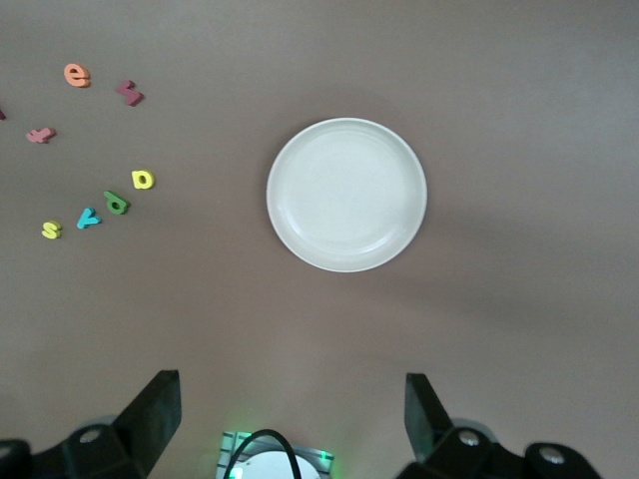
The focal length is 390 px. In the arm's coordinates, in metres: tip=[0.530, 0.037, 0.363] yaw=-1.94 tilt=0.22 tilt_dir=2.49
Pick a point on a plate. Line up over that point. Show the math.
Plate: pixel (346, 185)
Spot straight below the gripper: (328, 197)
Error right in the picture ≈ 0.024 m
Error up in the picture ≈ 0.016 m
Picture right, in the arm's axes = (cos(yaw), sin(yaw)) = (cos(-1.94), sin(-1.94)) = (-0.361, -0.933)
Picture up, in the arm's axes = (-sin(yaw), cos(yaw)) = (0.933, -0.361)
Move = error right * picture right + error up * picture up = 0.024 * (-0.361, -0.933) + 0.016 * (0.933, -0.361) = (0.006, -0.028) m
New position = tip + move = (0.530, 0.037) + (0.006, -0.028) = (0.536, 0.009) m
Distance to move = sqrt(0.006^2 + (-0.028)^2) = 0.029 m
Lined up before moving (within 0.02 m)? 0.029 >= 0.02, so no
